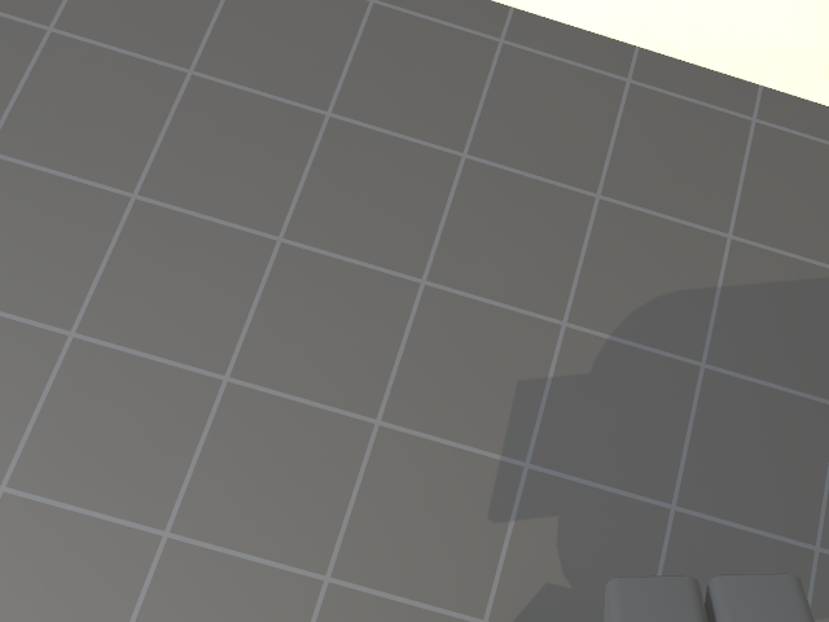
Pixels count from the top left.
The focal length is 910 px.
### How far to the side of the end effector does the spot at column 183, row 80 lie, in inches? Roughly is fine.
left by 4 inches

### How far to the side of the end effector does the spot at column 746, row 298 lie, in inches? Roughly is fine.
right by 1 inch

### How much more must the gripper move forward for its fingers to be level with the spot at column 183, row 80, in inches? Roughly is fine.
5 inches

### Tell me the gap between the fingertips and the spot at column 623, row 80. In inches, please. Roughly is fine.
6 inches

